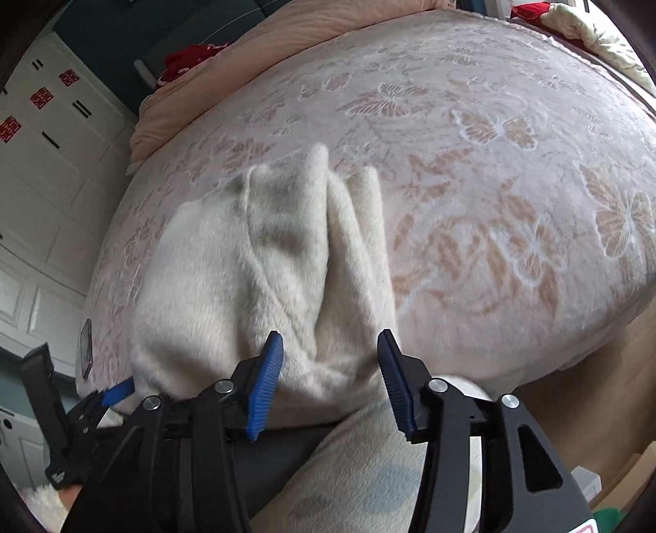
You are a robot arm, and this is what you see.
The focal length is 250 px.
Operator: Identify whichever of point (369, 406) and point (384, 461) lies farther from the camera.
[A] point (384, 461)
[B] point (369, 406)
Robot: B
Operator: Identify whichever of point (116, 350) and point (441, 205) lies farther from the camera.
[A] point (441, 205)
[B] point (116, 350)
Robot: B
Operator: Identify whichever of point (513, 358) and point (127, 369) lies farther from the camera.
[A] point (127, 369)
[B] point (513, 358)
Robot: A
Operator: In the actual world, point (513, 358) is how far from point (369, 406)?
[A] 5.5 cm
[B] 11.9 cm
[C] 1.2 cm
[D] 2.6 cm
Robot: B
